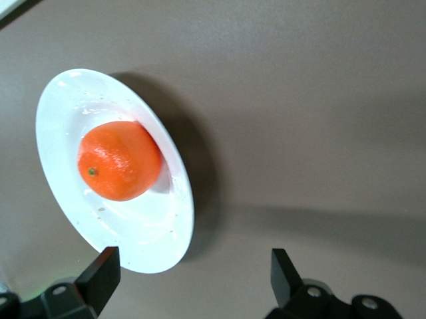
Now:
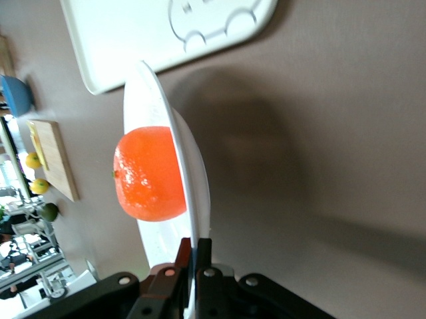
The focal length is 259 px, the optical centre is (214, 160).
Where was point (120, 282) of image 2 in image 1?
on the gripper
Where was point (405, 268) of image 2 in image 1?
[341, 125]
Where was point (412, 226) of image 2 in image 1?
[343, 76]
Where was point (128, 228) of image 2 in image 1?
[46, 210]
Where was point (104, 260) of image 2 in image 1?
[17, 269]
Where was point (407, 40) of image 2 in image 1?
out of view
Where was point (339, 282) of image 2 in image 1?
[283, 169]
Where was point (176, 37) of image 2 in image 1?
out of view
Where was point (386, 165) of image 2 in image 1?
[314, 17]
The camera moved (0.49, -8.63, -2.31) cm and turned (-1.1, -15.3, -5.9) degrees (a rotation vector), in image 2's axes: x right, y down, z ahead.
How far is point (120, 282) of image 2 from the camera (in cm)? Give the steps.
Match in image 1: it moves with the camera, so can't triangulate
Estimated depth ≈ 10.8 cm
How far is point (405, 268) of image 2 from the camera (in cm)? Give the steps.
Match in image 1: (341, 125)
Lens distortion: small
With the camera's turn undone = (341, 125) rotated by (1.1, 15.3, 5.9) degrees = (447, 132)
Parallax in y = 132 - 268 = -136 px
Pixels from centre = 132 - 160 = -28 px
Depth = (focal length * move down - pixels from centre * move ahead) / parallax = (259 * (-8.63) - (-28) * (-2.31)) / (-136) = (-2235.17 - 64.68) / (-136) = -2299.85 / (-136) = 16.9 cm
